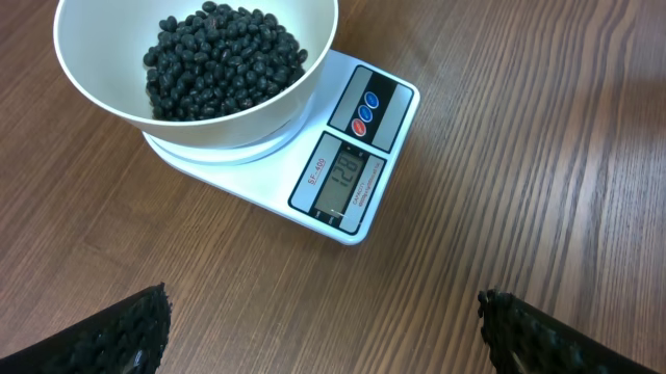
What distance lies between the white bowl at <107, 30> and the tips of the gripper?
Around 25.0 centimetres
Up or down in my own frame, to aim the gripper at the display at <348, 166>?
Down
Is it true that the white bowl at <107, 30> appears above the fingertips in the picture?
Yes
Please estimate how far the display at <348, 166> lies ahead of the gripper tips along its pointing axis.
Around 17.3 centimetres
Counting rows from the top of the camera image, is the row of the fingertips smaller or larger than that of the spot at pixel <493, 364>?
Smaller
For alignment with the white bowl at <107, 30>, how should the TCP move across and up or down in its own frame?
Left by 15.6 centimetres, up by 6.8 centimetres
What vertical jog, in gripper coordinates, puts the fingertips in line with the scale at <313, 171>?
Down by 3.0 centimetres
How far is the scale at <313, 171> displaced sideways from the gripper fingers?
Left by 1.5 centimetres
